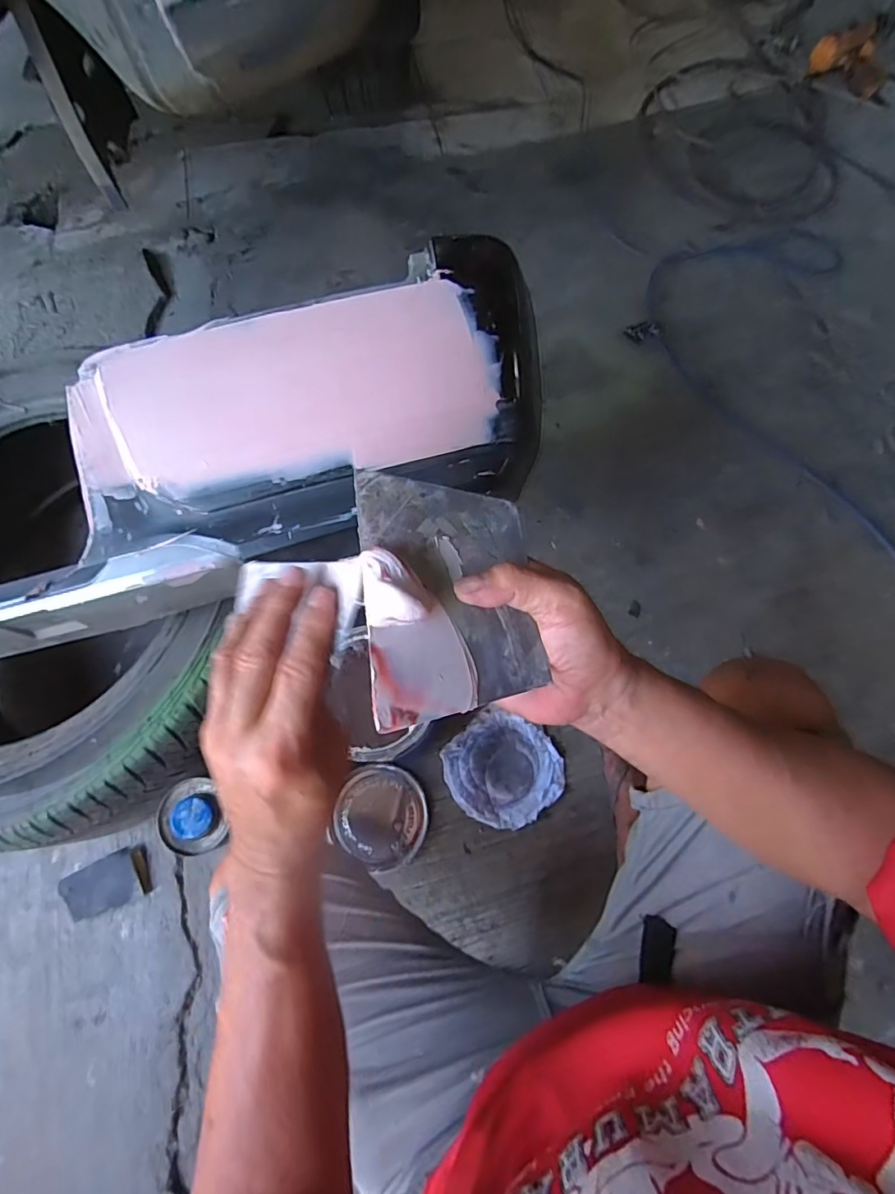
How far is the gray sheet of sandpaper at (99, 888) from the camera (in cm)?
76.8
